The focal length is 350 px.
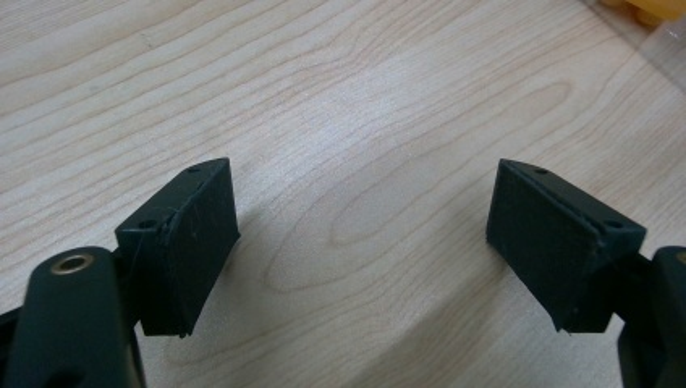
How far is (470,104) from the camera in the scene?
0.123 metres

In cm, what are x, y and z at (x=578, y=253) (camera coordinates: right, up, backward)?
(4.3, -1.1, -6.3)

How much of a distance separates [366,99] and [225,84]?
50 mm

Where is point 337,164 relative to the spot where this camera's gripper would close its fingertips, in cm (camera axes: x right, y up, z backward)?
(-0.7, 0.5, -0.5)

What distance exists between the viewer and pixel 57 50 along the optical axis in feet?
0.420

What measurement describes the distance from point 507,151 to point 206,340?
0.351ft

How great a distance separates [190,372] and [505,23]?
0.162 m

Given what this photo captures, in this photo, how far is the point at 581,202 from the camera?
0.220ft

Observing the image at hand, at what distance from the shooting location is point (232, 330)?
9.2 centimetres

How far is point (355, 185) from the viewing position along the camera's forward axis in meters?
0.110

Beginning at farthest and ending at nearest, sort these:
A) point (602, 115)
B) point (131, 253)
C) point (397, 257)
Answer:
point (602, 115) → point (397, 257) → point (131, 253)

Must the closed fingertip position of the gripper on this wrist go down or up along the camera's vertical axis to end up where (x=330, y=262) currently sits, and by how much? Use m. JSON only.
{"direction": "down", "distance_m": 0.024}

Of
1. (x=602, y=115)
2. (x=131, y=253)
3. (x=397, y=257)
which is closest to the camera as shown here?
(x=131, y=253)

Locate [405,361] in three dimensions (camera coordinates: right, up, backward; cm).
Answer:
(1.6, -4.3, -9.0)

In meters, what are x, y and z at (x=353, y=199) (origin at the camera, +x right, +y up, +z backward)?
(0.003, -0.002, -0.108)

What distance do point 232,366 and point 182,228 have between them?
4.4 cm

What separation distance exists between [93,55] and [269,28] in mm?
65

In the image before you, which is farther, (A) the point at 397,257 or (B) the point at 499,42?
(B) the point at 499,42

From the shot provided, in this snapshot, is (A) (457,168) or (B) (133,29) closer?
(A) (457,168)

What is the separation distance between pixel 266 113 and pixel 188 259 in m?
0.065

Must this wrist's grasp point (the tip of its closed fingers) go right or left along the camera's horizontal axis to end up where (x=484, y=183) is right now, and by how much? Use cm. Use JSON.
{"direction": "right", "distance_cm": 4.0}

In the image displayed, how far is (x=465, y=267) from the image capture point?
100mm

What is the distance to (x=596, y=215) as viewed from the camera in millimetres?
62

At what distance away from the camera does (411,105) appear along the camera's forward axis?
122mm

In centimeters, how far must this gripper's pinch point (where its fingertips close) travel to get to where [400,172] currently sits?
1.4

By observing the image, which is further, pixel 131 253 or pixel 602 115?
pixel 602 115

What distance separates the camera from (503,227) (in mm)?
87
